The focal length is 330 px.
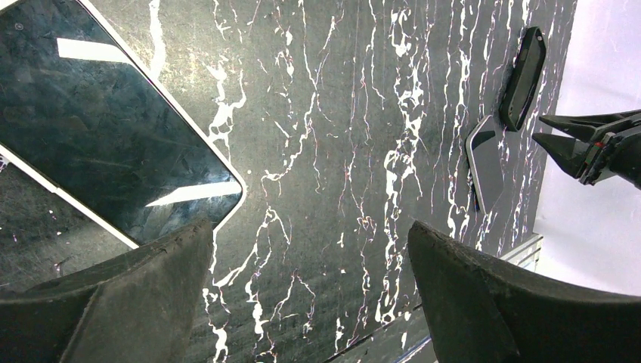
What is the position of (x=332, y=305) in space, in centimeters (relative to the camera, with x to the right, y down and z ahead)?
(1.8, 12.2, 32.8)

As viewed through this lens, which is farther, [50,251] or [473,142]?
[473,142]

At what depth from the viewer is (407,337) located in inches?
17.47

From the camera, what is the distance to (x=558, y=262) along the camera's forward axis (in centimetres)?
72.5

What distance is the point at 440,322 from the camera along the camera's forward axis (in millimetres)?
111

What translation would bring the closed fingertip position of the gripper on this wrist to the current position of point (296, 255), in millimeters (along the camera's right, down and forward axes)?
(-13, 44, 134)

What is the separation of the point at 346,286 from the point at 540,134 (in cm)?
39.1

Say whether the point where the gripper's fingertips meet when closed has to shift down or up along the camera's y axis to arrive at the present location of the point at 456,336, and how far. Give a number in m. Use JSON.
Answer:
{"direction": "down", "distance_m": 0.028}

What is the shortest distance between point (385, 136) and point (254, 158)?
14.8 cm

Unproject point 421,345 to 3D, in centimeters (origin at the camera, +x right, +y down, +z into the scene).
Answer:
(15.6, 23.5, 47.4)

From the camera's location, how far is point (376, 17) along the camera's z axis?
288 millimetres

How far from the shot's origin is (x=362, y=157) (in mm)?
312

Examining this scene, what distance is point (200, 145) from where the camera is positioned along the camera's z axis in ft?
0.65

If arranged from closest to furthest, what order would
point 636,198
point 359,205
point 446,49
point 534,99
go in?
point 359,205 → point 446,49 → point 534,99 → point 636,198

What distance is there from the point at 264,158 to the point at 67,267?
136mm

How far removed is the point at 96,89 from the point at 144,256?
0.363 ft

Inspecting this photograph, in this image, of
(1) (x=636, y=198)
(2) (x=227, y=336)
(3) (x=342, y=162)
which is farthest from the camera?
(1) (x=636, y=198)

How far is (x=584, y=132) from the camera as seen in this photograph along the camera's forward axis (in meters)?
0.41

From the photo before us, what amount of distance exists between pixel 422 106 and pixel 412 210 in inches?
4.72

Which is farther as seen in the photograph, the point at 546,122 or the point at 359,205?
the point at 546,122

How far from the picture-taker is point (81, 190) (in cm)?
16.5

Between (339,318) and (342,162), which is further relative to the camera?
(339,318)

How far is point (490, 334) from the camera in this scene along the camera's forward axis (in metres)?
0.08

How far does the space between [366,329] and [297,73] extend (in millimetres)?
291

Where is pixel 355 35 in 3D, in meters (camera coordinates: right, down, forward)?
(0.035, -0.127, 0.277)

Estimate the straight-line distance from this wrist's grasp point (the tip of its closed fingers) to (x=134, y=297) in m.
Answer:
0.08

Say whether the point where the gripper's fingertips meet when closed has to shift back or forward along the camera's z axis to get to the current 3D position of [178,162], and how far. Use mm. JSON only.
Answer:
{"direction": "forward", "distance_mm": 43}
